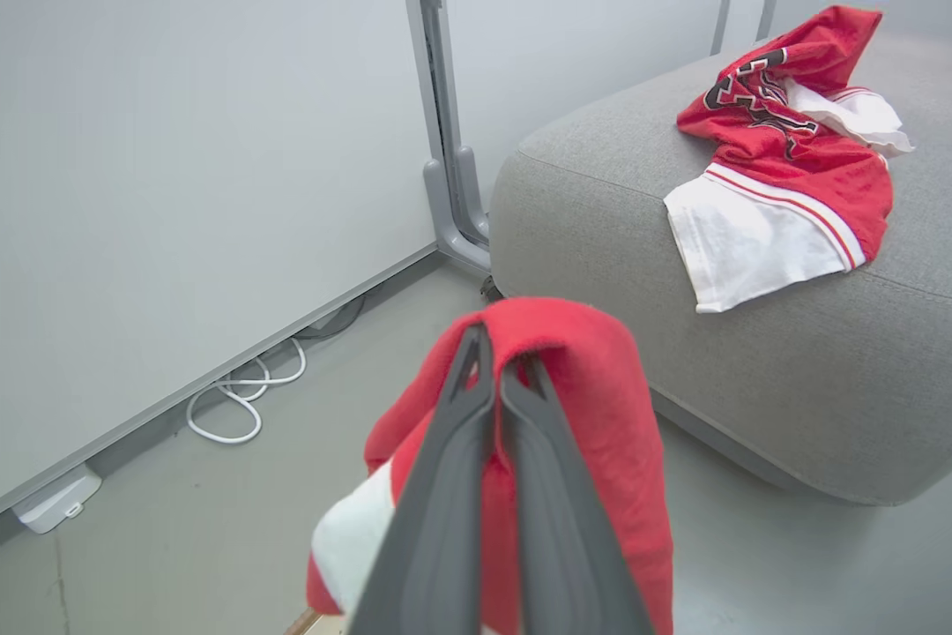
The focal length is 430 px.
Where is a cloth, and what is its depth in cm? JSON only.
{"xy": [777, 217], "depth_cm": 35.5}
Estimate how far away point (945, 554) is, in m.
0.454
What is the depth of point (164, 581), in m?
0.494
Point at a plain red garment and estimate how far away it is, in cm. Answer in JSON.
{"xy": [780, 148], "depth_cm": 39.5}
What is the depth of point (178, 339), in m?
0.590
